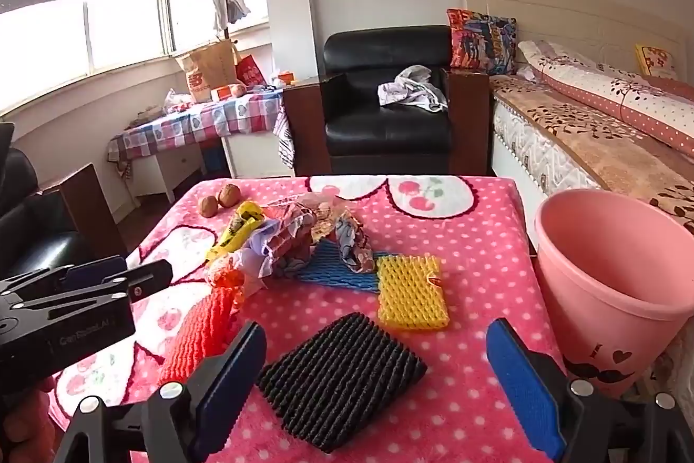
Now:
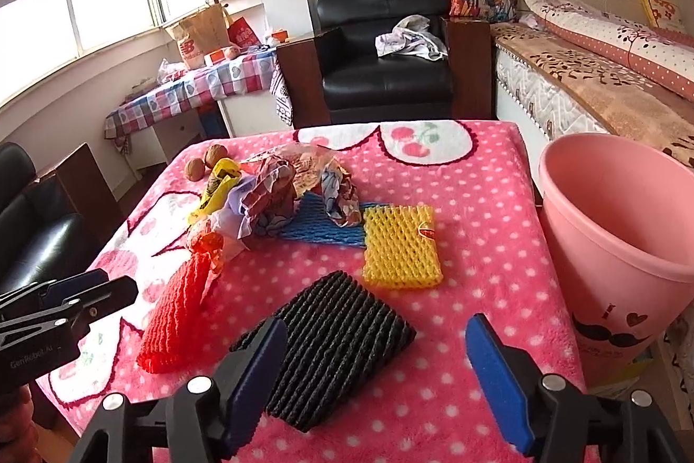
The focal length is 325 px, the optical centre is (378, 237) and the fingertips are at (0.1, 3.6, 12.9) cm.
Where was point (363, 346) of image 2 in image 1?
[382, 378]
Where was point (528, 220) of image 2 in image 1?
[524, 270]
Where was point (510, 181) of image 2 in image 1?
[508, 235]
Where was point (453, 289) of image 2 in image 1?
[458, 331]
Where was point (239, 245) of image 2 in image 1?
[258, 284]
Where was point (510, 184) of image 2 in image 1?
[508, 238]
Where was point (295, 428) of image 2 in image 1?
[319, 449]
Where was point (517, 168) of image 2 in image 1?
[514, 223]
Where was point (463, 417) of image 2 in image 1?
[470, 439]
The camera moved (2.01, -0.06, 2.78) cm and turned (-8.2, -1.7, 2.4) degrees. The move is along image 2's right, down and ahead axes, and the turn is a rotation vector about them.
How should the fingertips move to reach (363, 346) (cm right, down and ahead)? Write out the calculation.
In image 1: (382, 378)
Lens distortion: small
Corrected for the turn = (382, 378) rotated by (8.2, 1.7, -2.4) degrees = (396, 325)
Shift in x = 396 - 363 = 33 px
Pixels from centre = 396 - 378 = 18 px
Depth = (focal length * move right - pixels from centre * move ahead) / shift = (325 * 2.01 - 18 * 2.78) / 33 = (653.25 - 50.04) / 33 = 603.21 / 33 = 18.3 cm
Right of the camera ≈ -0.8 cm
Down from the camera ≈ 6.3 cm
From the fingertips = (right, down, depth) - fingertips = (-0.8, 6.3, 18.3) - (0.1, 3.6, 12.9) = (-0.9, 2.7, 5.4) cm
Between the fingers? no
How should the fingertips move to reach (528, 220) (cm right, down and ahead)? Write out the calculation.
In image 1: (524, 270)
Lens distortion: small
Corrected for the turn = (524, 270) rotated by (8.2, 1.7, -2.4) degrees = (536, 217)
Shift in x = 536 - 528 = 8 px, too small to triangulate
Depth ≈ 25.1 cm
Right of the camera ≈ 12.6 cm
Down from the camera ≈ -1.5 cm
From the fingertips = (right, down, depth) - fingertips = (12.6, -1.5, 25.1) - (0.1, 3.6, 12.9) = (12.5, -5.1, 12.2) cm
Between the fingers? no
